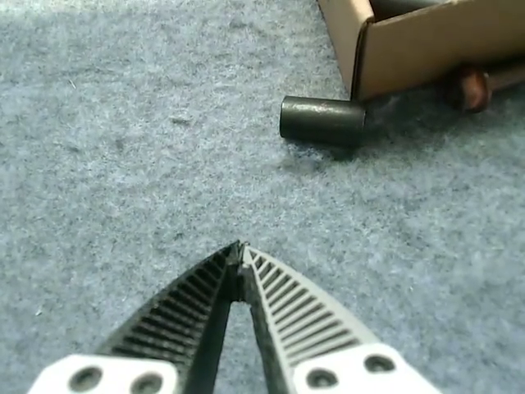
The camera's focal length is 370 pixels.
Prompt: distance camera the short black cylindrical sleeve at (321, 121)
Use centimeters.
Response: 14.9 centimeters or so.

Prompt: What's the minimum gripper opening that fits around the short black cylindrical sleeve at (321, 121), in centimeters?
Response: I'd estimate 1.7 centimeters.

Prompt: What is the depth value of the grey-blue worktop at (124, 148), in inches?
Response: Roughly 7.1 inches.

